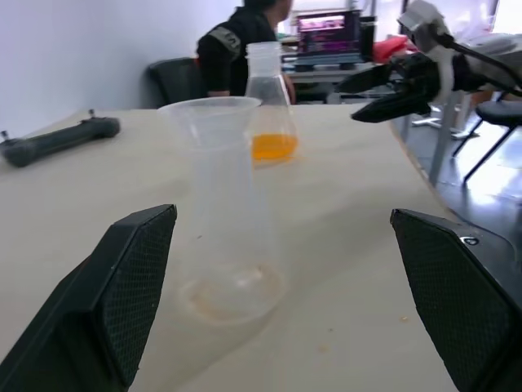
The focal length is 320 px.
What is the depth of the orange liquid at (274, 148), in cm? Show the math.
True span ≈ 3.8 cm
Edges: (274, 134), (274, 158)
Span in pixels = 158 − 134 = 24 px
Distance = focal length × true span / span in pixels = 320 × 3.8 / 24 = 50.7 cm
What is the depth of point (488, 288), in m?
0.061
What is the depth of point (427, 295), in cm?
8.2
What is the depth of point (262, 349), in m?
0.211
